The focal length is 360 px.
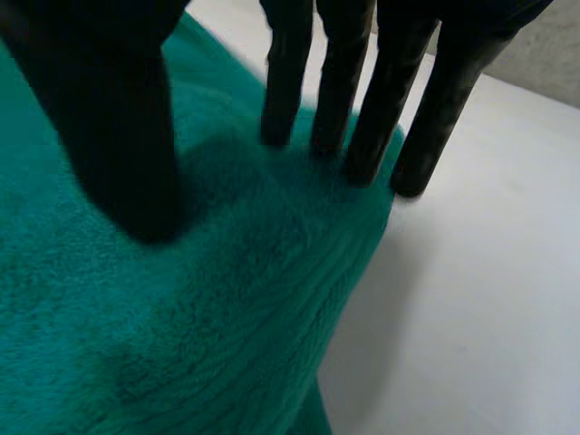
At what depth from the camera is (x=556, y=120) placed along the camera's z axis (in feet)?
1.414

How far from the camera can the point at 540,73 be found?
1.671 ft

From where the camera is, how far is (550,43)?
0.489m

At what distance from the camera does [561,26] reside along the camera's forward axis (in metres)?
0.475
